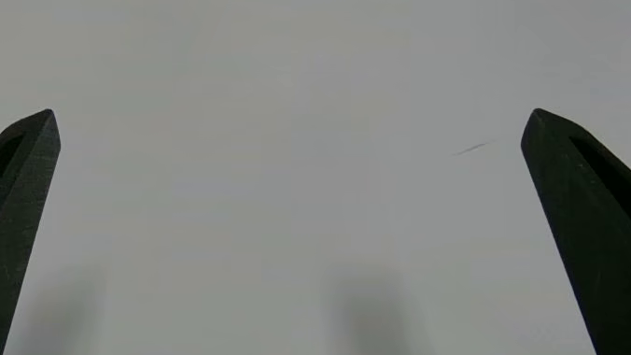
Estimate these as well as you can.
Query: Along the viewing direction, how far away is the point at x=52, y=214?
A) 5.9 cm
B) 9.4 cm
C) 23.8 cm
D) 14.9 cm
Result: C)
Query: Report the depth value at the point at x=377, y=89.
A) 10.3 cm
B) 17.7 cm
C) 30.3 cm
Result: C)
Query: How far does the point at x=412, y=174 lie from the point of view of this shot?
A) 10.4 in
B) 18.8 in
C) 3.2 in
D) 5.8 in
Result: A)
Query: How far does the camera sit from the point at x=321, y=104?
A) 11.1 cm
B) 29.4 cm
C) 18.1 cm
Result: B)
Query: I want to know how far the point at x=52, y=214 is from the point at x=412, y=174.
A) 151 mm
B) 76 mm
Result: A)
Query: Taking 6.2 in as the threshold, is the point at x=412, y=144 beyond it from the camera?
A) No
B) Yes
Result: B)
